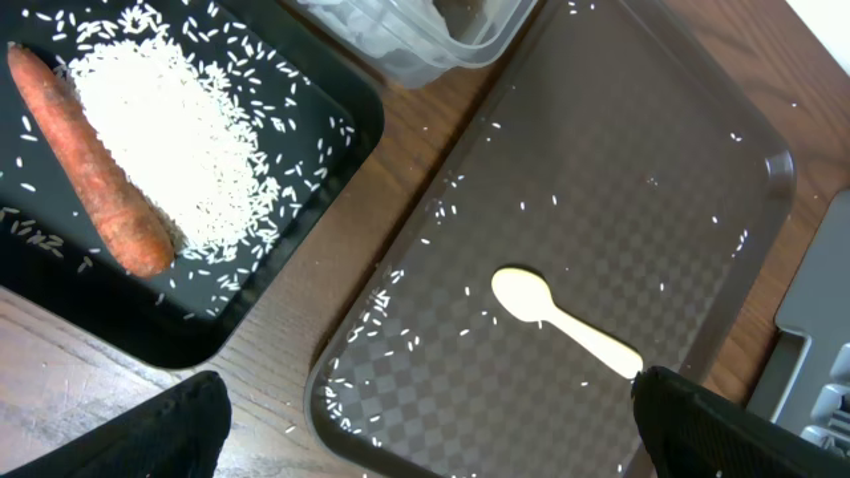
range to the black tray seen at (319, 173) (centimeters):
27.2
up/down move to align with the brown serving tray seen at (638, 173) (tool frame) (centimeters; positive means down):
3.4
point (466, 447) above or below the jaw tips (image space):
below
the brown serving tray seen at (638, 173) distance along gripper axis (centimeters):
27.0
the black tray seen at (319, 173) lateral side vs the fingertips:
left
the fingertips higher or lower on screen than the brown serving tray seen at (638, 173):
lower
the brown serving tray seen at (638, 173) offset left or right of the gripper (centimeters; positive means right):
17.2
